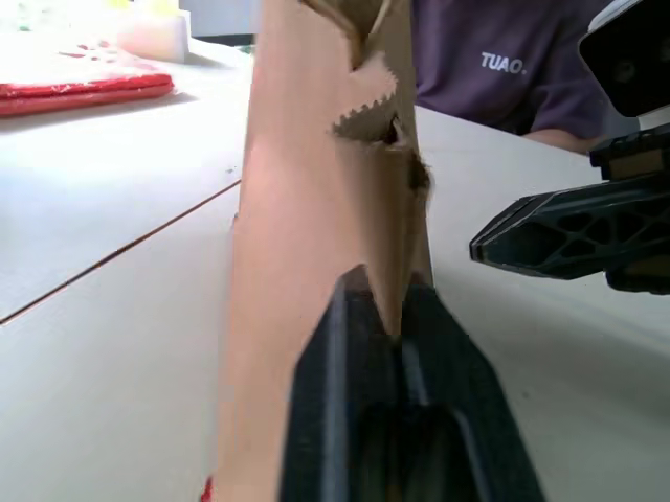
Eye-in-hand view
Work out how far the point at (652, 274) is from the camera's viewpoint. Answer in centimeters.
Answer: The point at (652, 274) sits about 15.1 cm away.
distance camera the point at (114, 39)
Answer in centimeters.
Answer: Somewhere near 55.1 cm.
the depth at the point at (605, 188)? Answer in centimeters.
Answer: It's roughly 13.7 cm from the lens.
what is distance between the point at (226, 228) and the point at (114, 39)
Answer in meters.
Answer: About 0.445 m.
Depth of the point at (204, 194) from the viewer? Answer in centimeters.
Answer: Close to 31.4 cm.
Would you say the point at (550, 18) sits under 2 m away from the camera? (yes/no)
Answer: yes
